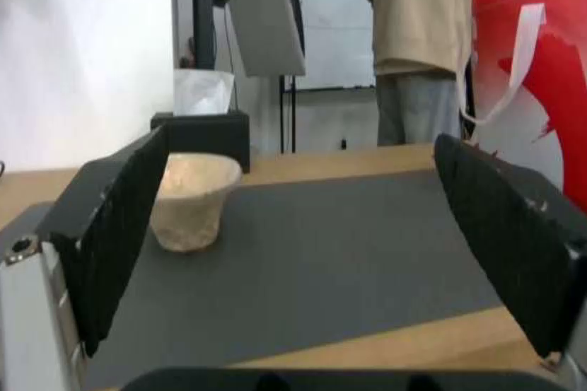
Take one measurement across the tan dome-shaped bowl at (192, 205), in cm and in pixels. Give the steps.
Actual span ≈ 14.0 cm
Edge pixels: (178, 251), (209, 154)
Apparent span = √((209 - 178)² + (251 - 154)²) = 102 px
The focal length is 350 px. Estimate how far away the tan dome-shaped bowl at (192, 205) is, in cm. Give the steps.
Distance from the camera = focal length × actual span / apparent span = 350 × 14.0 / 102 = 48.0 cm
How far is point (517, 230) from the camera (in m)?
0.089
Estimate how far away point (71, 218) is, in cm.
8.2
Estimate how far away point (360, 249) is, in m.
0.424
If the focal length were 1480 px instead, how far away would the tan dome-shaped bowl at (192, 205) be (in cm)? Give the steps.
Distance from the camera = focal length × actual span / apparent span = 1480 × 14.0 / 102 = 203.1 cm
